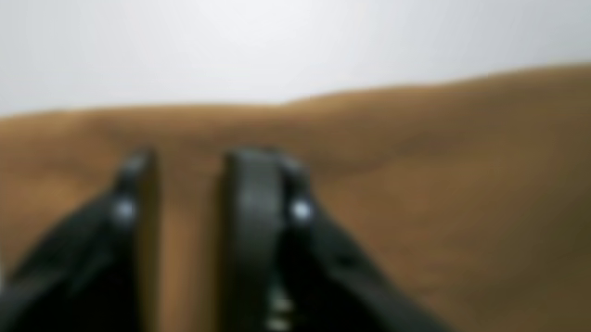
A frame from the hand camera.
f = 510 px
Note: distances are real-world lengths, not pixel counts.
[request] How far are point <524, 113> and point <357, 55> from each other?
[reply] From point <524, 113> to point <357, 55> it is 4.3 centimetres.
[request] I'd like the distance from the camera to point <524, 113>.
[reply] The depth of point <524, 113> is 13.7 centimetres.
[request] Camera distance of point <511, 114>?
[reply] From the viewpoint of this photo, point <511, 114> is 13.7 centimetres away.
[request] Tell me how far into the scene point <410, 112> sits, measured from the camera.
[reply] Relative to the camera, point <410, 112> sits at a depth of 13.0 centimetres.
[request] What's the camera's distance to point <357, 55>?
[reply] The scene depth at point <357, 55> is 13.5 centimetres.
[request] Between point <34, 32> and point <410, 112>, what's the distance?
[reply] A string stretched from point <34, 32> to point <410, 112> would measure 9.7 centimetres.
